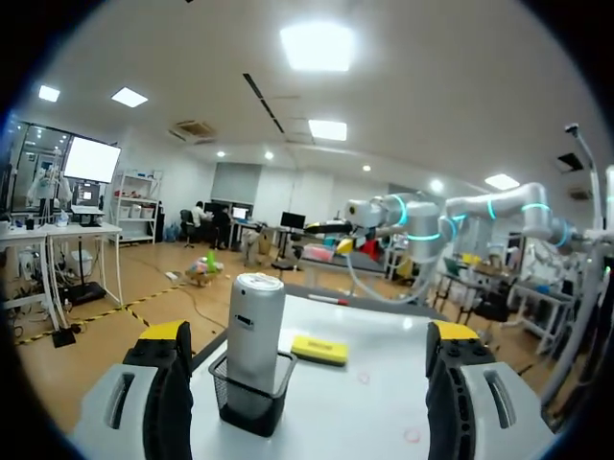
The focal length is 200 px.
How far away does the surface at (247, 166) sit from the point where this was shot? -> around 503.6 centimeters
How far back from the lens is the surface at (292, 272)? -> around 391.4 centimeters
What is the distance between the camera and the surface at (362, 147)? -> around 351.7 centimeters
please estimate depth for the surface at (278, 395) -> around 14.4 centimeters
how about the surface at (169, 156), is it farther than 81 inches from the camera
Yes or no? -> yes
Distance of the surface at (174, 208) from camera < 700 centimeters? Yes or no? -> yes
